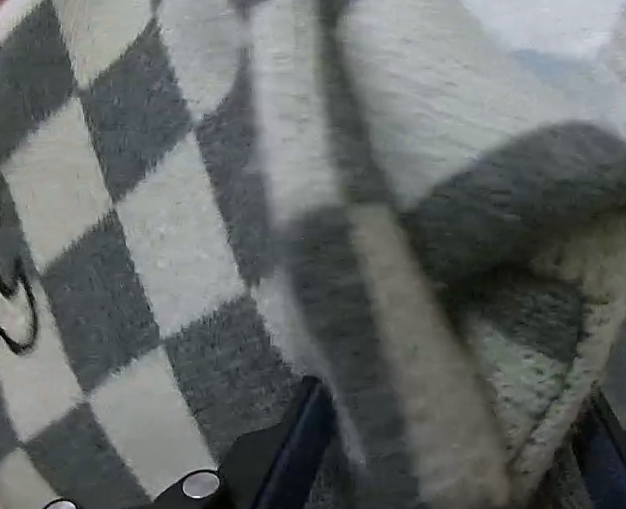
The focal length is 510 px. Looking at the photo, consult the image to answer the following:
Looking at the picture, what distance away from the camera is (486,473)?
0.262ft

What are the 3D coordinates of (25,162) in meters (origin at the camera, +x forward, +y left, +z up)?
(0.155, 0.103, 0.031)

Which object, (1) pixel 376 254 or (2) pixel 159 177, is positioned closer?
(1) pixel 376 254

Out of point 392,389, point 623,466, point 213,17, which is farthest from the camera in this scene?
point 213,17

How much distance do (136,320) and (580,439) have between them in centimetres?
11.7

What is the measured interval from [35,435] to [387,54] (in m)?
0.167

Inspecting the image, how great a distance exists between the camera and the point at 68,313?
15.0 cm

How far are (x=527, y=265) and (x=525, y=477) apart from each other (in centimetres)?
4.1

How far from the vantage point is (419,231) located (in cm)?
9.7

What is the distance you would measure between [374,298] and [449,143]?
0.109 ft

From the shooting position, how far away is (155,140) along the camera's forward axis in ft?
0.452

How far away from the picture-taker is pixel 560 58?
0.364 ft

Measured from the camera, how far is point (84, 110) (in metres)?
0.150

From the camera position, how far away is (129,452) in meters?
0.139

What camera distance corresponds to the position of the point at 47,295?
15.4 centimetres

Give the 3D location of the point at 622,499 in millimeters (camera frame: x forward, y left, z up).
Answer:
(64, -47, -40)

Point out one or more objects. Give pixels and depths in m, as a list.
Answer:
- sweater (248, 186): 0.121 m
